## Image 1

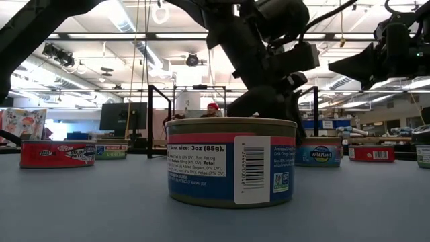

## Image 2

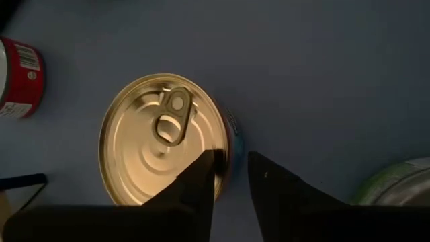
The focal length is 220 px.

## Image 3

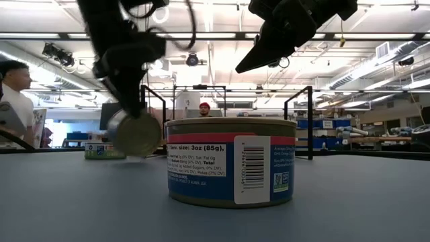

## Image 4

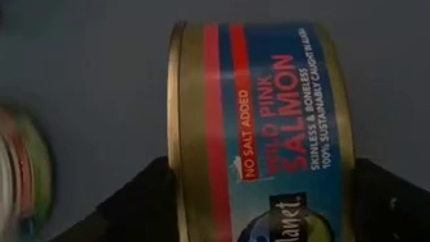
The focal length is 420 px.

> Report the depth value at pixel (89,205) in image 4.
Roughly 20.6 cm from the viewpoint.
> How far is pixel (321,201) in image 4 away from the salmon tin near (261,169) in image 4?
It's about 1.7 cm.
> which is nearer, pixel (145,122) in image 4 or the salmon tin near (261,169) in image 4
Should be the salmon tin near (261,169) in image 4.
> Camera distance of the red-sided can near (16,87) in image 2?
Roughly 20.2 cm.
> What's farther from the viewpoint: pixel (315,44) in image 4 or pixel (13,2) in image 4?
That would be pixel (13,2) in image 4.
